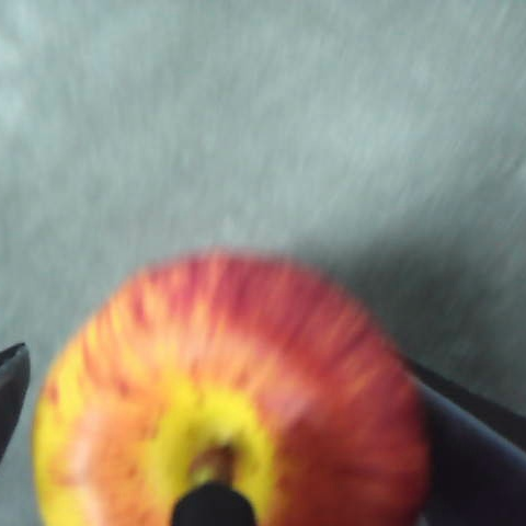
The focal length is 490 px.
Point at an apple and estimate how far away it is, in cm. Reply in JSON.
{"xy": [230, 374], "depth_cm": 7.3}
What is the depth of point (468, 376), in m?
0.13
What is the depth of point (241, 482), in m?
0.07
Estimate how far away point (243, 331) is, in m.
0.07
